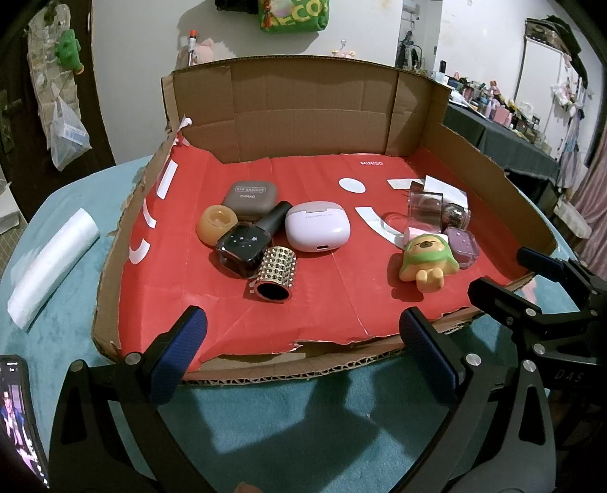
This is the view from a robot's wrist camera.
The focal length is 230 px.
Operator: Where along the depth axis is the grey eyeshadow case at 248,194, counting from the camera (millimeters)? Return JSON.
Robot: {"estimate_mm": 212}
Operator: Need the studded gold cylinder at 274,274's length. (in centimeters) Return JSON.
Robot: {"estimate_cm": 3.9}
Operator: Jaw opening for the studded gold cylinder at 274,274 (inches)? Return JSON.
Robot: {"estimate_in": 1.0}
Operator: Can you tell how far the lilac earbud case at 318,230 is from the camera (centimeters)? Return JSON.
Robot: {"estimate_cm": 17.5}
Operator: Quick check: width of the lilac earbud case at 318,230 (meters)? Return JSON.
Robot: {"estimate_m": 0.051}
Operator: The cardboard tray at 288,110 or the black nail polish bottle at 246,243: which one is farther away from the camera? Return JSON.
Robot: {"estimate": "cardboard tray"}
